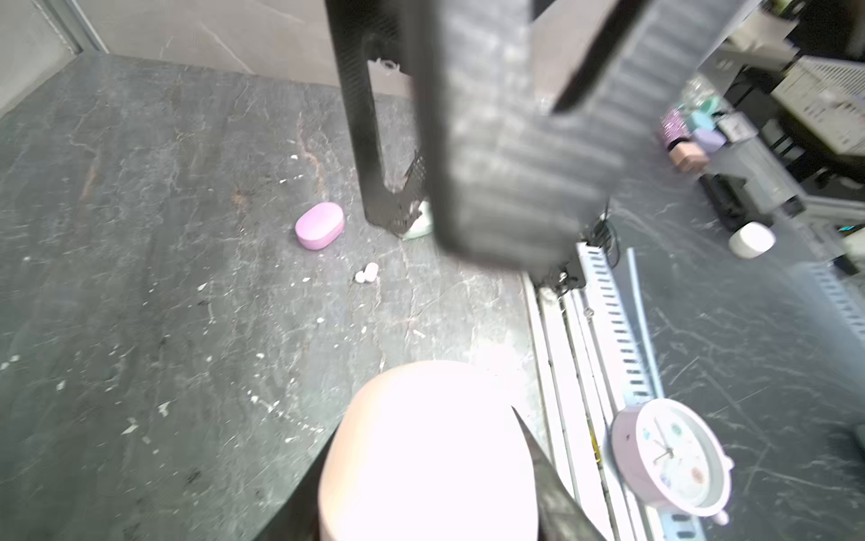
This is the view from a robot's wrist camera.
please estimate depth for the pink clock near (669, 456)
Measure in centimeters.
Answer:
about 27.6 centimeters
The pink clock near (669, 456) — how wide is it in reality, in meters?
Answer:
about 0.093 meters
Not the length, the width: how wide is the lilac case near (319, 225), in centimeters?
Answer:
about 6.1 centimeters
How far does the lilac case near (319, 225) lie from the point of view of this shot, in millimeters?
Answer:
about 357 millimeters
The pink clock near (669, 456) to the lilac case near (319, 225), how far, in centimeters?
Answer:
about 41.3 centimeters
